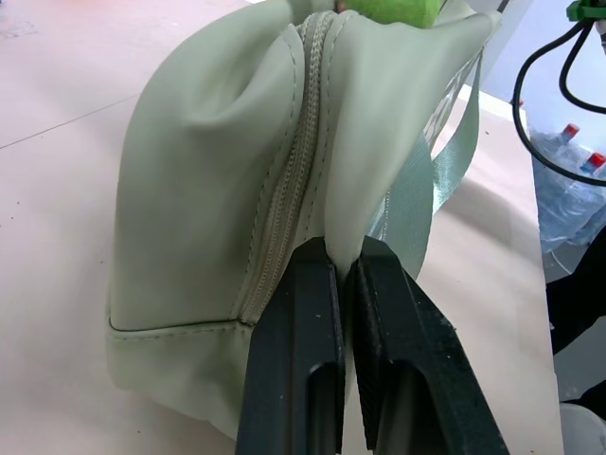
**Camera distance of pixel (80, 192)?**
22.9 cm

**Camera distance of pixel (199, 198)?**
8.7 cm

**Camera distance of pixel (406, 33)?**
9.6 cm

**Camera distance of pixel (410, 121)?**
8.5 cm

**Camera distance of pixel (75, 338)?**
16.8 cm

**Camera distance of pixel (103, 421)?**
14.8 cm

